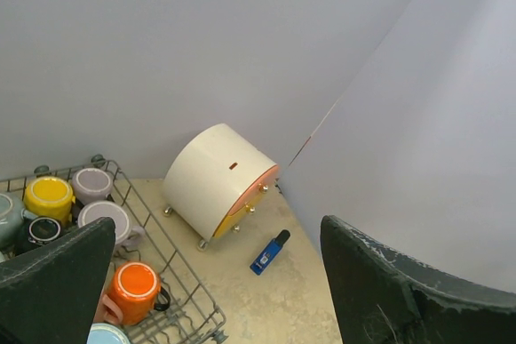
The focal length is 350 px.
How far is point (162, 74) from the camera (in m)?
0.73
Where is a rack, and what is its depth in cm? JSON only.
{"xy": [170, 337], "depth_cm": 66.4}
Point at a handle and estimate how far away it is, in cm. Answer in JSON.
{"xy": [159, 306], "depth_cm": 66.9}
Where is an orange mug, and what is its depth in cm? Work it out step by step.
Pixel: (136, 288)
Endpoints: (122, 265), (148, 312)
Span in the image = √((148 - 122)² + (312 - 265)²) = 54 px
Real span ≈ 10.0 cm
Distance = focal length × real span / span in the image = 350 × 10.0 / 54 = 64.8 cm
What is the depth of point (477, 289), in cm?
7.1
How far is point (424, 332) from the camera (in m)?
0.07
